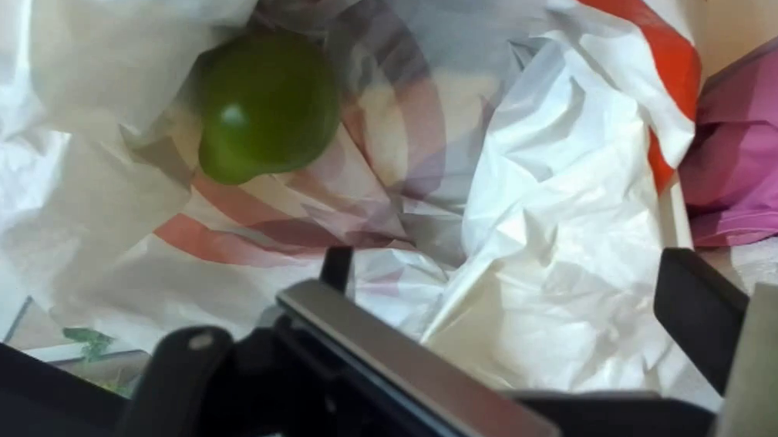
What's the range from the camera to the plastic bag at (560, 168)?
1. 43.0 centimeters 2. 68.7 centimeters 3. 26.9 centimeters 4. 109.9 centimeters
3
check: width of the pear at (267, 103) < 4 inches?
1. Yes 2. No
1
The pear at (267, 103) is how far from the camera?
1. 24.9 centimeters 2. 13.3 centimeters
1
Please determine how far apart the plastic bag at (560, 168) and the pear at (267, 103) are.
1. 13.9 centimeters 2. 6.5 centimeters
1
